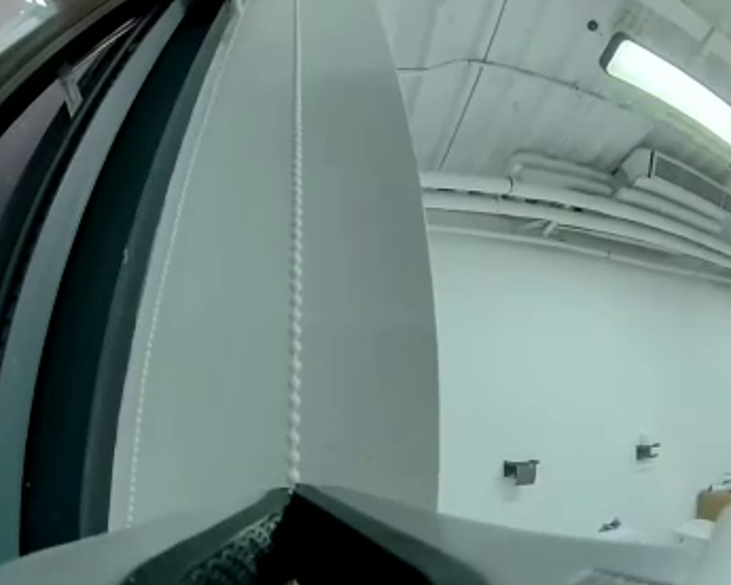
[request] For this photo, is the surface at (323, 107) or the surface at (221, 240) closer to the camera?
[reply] surface at (221, 240)
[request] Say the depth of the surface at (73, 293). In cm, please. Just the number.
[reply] 17.0
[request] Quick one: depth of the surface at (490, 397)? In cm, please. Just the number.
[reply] 174.8
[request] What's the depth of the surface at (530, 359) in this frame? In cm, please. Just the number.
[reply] 187.9
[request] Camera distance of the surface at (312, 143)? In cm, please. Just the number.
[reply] 30.0
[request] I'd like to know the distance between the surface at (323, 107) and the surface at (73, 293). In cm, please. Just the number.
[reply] 30.0
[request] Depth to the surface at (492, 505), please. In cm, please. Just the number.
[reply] 151.9
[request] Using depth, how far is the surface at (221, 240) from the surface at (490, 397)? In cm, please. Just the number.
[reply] 182.3
